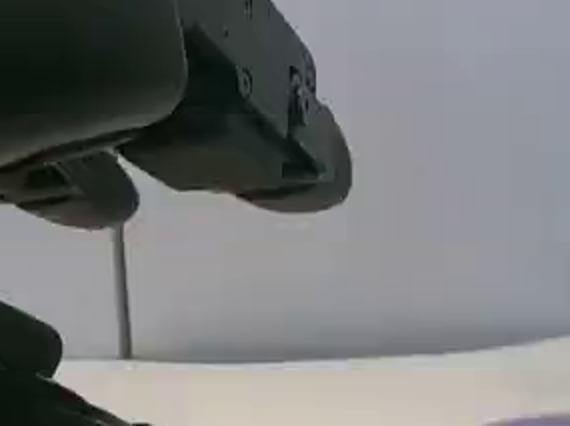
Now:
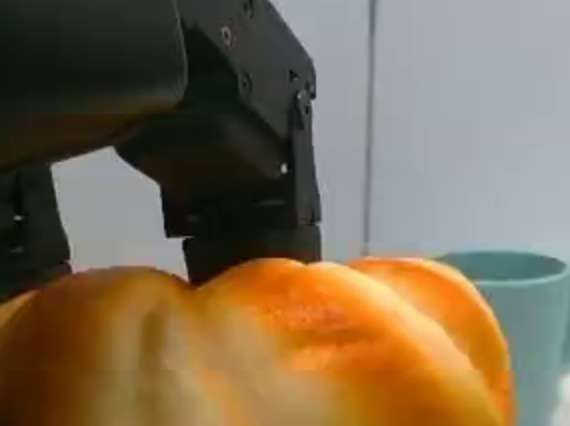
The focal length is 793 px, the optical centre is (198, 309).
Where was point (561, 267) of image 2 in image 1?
out of view
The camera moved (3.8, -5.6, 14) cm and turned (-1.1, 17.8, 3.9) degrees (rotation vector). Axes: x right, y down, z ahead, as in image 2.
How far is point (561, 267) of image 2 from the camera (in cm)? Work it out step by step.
In image 1: out of view, so can't triangulate
Depth by eye ≈ 44.9 cm
